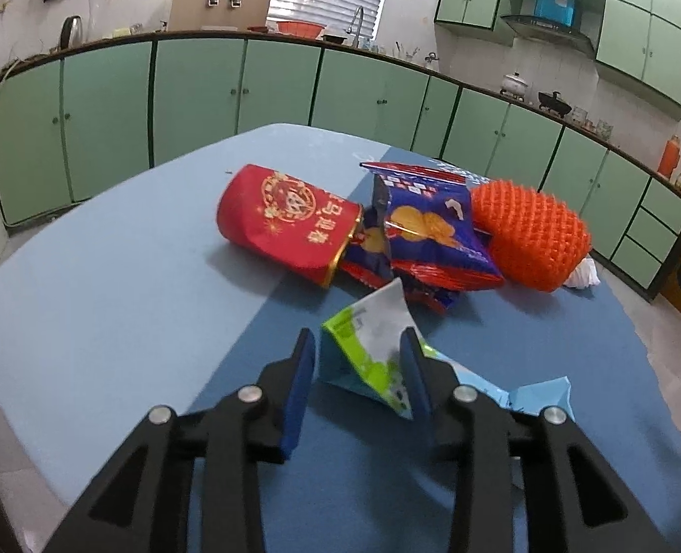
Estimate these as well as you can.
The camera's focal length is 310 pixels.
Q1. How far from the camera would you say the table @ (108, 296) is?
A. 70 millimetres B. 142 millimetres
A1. B. 142 millimetres

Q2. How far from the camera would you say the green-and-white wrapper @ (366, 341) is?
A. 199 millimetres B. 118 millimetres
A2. B. 118 millimetres

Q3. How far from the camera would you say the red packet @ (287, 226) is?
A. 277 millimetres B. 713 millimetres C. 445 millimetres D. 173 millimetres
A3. D. 173 millimetres

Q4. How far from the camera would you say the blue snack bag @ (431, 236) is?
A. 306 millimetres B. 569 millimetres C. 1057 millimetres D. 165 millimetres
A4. D. 165 millimetres

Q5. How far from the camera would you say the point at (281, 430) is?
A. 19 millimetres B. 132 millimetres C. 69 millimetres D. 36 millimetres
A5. C. 69 millimetres

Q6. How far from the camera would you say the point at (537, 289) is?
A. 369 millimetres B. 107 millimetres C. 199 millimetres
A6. C. 199 millimetres

